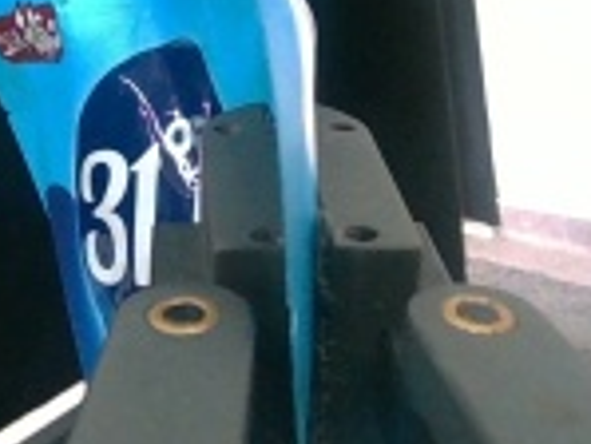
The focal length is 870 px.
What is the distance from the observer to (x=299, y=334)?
0.08 meters

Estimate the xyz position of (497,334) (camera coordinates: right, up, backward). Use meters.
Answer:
(0.016, -0.009, -0.072)

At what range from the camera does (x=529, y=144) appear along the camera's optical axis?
6.392 ft

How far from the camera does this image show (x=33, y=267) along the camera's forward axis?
1.44 metres

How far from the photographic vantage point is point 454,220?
5.020 feet

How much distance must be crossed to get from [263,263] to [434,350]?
0.02 metres

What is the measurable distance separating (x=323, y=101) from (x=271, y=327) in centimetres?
148.3

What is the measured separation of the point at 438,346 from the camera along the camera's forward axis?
0.07 m

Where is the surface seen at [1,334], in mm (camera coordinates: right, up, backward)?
(-492, -189, -1426)

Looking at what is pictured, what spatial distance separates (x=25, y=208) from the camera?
1.40 meters

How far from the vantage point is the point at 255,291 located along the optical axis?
0.265ft

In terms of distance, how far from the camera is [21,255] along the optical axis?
1415 mm

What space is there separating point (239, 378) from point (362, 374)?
19 millimetres

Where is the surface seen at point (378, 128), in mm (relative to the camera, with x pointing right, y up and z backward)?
(141, 164, -1517)

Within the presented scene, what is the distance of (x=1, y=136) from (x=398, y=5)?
2.199 ft

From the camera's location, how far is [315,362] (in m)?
0.08

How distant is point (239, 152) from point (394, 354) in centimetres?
3.1
